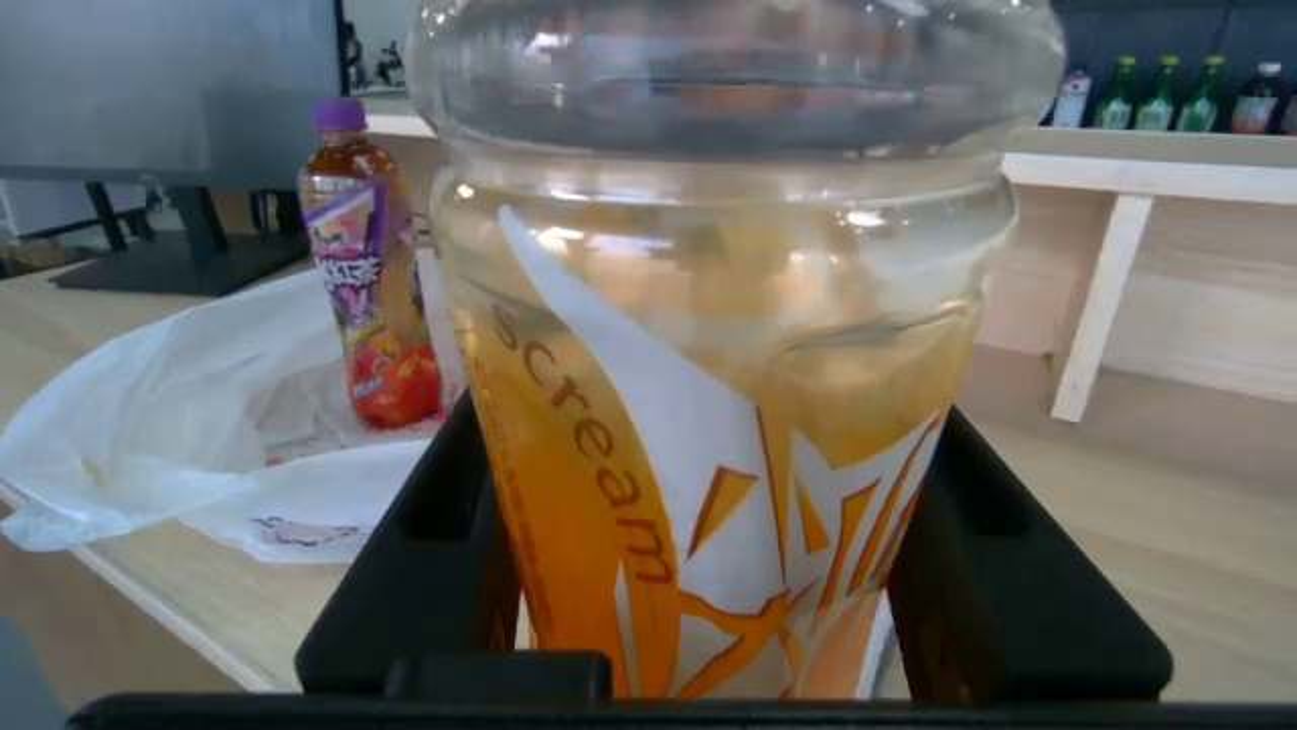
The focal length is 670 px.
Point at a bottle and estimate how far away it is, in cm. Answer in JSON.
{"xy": [353, 189], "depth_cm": 39.3}
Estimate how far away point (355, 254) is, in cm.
40.9
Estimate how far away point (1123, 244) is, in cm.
39.4
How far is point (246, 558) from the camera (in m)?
0.370
